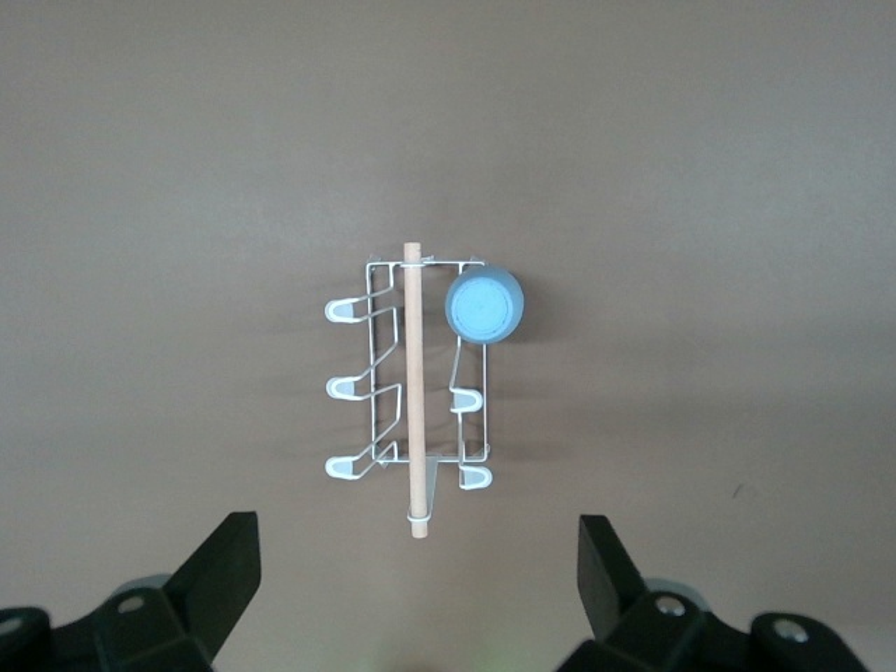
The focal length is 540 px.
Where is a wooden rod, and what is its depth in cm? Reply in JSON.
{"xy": [413, 391], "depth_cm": 44.8}
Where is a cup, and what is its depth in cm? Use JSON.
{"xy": [485, 305], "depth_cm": 45.0}
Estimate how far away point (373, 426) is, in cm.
63.1
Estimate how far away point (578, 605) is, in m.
0.659
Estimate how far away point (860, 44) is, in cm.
56.2
